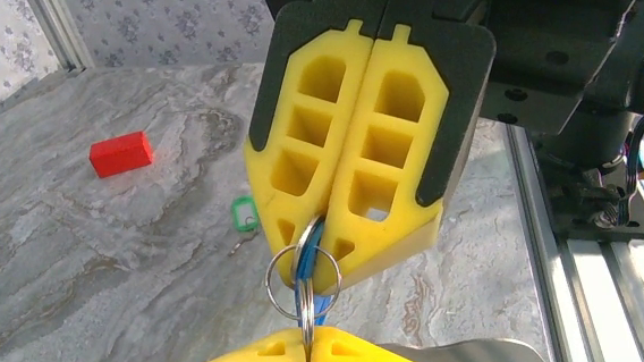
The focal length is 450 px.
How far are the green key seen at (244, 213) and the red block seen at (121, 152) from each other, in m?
The distance is about 0.172 m.
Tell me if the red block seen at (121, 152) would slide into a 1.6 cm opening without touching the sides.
No
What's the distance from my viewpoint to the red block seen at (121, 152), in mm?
Maybe 486 mm.
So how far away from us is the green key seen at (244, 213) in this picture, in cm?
Roughly 41.4 cm from the viewpoint.
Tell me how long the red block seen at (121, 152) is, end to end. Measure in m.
Maybe 0.065 m.
